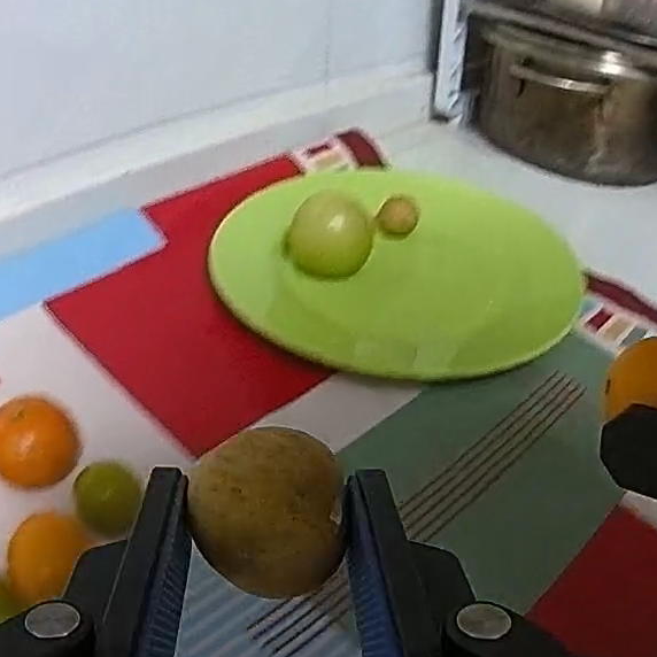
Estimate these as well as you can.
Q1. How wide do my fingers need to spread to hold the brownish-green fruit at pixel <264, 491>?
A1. I'd put it at 2.4 centimetres.

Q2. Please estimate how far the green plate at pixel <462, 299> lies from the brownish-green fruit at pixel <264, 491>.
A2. Approximately 31.4 centimetres.

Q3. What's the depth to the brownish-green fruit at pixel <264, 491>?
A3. 10.5 centimetres or so.

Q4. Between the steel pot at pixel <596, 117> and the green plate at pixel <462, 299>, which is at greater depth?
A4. The steel pot.

